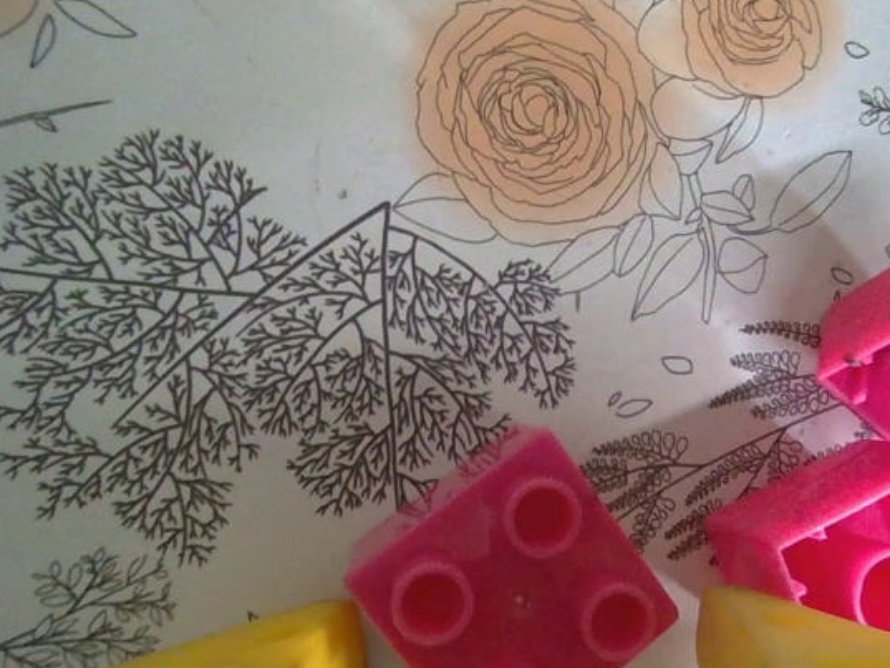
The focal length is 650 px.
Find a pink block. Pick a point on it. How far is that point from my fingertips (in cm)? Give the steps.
Where the fingertips would meet: at (530, 623), depth ≈ 9.4 cm
Pink block: at (506, 585), depth ≈ 7.8 cm
Forward = object depth − fingertip depth = 7.8 − 9.4 = -1.6 cm
Right of the fingertips ≈ -0.3 cm
Down from the fingertips ≈ -1.0 cm
Total distance = √(forward² + right² + down²) = √((-1.6)² + (-0.3)² + (-1.0)²) = 1.9 cm
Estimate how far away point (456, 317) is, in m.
0.10
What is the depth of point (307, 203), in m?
0.10
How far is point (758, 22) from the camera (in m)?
0.11
